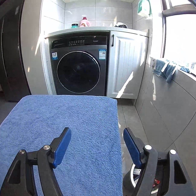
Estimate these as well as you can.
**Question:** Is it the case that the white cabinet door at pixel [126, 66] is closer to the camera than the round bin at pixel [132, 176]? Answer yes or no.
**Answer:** no

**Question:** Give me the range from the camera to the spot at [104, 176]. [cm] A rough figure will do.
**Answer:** Looks like 17 centimeters.

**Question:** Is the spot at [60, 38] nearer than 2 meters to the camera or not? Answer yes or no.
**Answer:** yes

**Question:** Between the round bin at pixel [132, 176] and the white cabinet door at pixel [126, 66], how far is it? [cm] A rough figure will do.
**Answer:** About 96 centimeters apart.

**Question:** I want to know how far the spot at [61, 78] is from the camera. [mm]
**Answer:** About 993 millimeters from the camera.

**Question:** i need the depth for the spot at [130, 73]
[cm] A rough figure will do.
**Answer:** It's roughly 97 centimeters from the lens.

